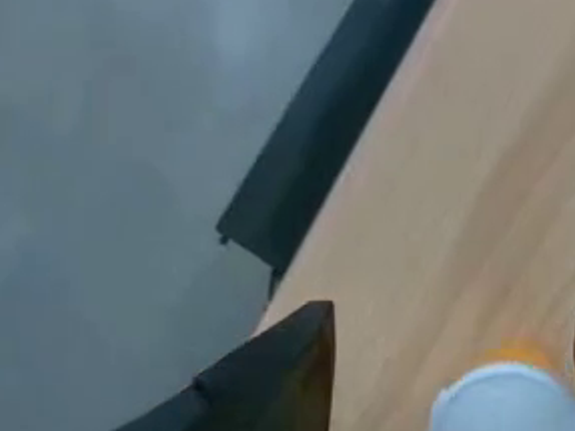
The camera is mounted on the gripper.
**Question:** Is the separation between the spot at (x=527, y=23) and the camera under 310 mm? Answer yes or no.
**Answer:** yes

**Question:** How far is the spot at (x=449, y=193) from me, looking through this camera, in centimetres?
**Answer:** Around 15.9 cm.

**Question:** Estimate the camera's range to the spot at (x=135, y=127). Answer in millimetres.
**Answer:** Estimated at 906 mm.

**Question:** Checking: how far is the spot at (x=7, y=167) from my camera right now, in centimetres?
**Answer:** Approximately 97.0 cm.

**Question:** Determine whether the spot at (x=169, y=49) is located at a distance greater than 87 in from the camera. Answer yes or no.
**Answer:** no

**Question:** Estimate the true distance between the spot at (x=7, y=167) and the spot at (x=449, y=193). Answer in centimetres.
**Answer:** Roughly 91.3 cm in a straight line.

